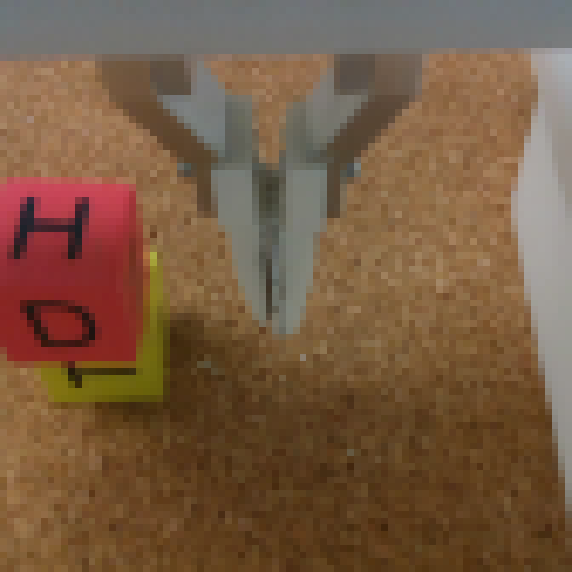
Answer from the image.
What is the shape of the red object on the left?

A cube

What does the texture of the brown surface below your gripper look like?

It has a speckled, grainy texture like cork.

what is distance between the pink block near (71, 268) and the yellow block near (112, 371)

Roughly 0.054 meters in a straight line.

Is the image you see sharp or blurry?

Blurry

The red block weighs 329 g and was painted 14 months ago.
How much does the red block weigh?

The red block weighs 329 g.

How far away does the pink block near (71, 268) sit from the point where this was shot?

I'd estimate 0.166 meters.

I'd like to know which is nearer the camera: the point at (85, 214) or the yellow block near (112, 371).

Going with the point at (85, 214).

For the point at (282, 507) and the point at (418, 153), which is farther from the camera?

The point at (418, 153) sits farther back.

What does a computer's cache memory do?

It stores frequently used data close to the processor so it can be accessed quickly.

